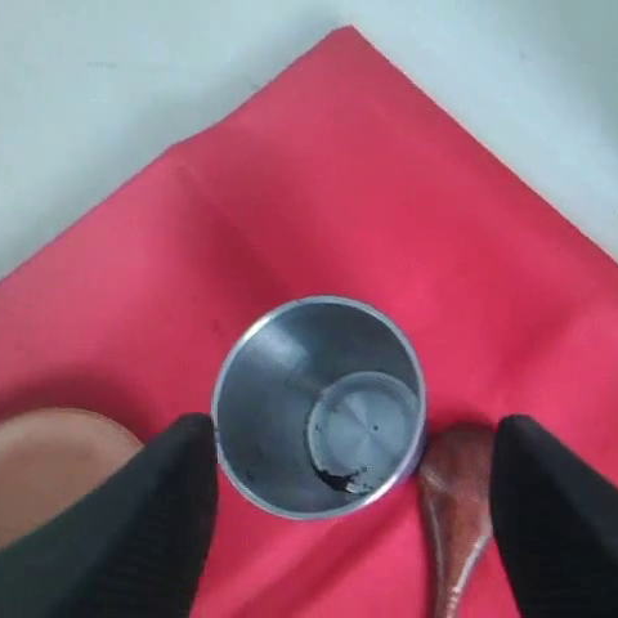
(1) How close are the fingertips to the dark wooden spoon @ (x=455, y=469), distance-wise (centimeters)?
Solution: 16.1 centimeters.
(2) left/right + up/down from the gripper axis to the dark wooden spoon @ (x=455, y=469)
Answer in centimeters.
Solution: Right by 4.4 centimeters; down by 9.4 centimeters.
